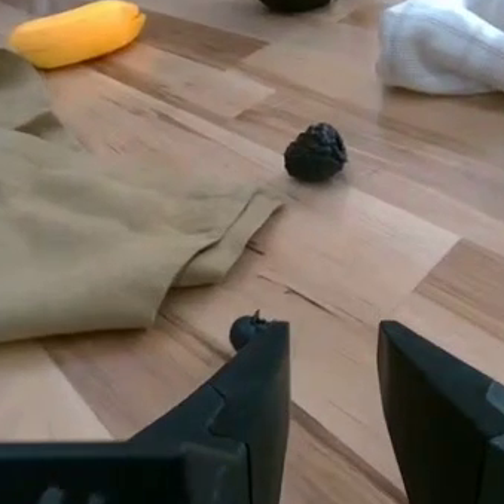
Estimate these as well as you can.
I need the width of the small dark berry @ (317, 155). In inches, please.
Looks like 1 in.
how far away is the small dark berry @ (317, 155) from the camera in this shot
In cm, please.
Somewhere near 20 cm.
